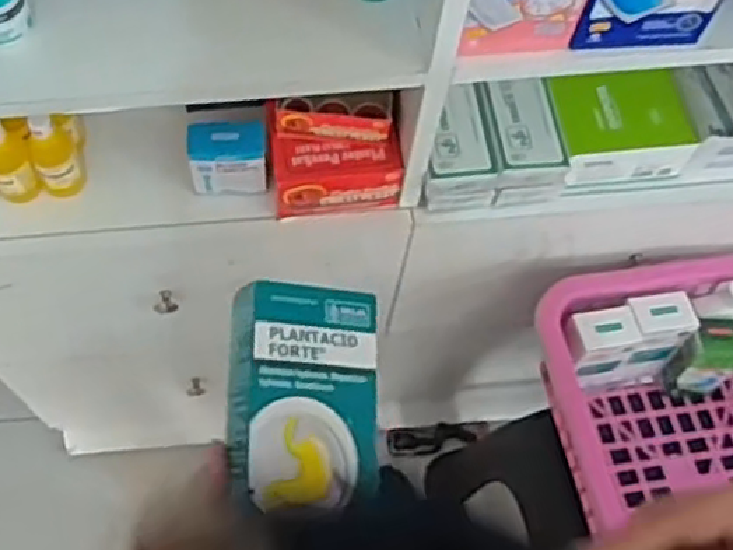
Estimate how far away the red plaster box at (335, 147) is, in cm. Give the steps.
Endpoints: (268, 155), (403, 155)
True span ≈ 12.5 cm
Span in the image = 403 − 268 = 135 px
Focal length ≈ 880 px
Depth = focal length × true span ÷ span in the image = 880 × 12.5 ÷ 135 = 81.5 cm
